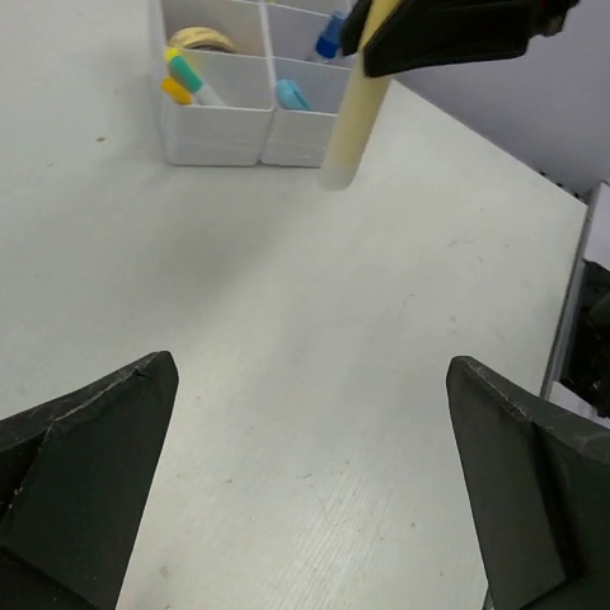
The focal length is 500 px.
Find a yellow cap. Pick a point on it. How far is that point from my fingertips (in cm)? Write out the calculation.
Where the fingertips would meet: pixel (309, 365), depth ≈ 14.9 cm
Yellow cap: pixel (172, 88), depth ≈ 40.7 cm
Forward = object depth - fingertip depth = 40.7 - 14.9 = 25.8 cm
Right of the fingertips ≈ -12.2 cm
Down from the fingertips ≈ -19.8 cm
Straight-line distance = √(forward² + right² + down²) = √(25.8² + (-12.2)² + (-19.8)²) = 34.7 cm
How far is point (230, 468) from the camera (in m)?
0.348
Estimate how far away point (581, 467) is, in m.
0.071
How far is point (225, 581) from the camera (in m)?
0.310
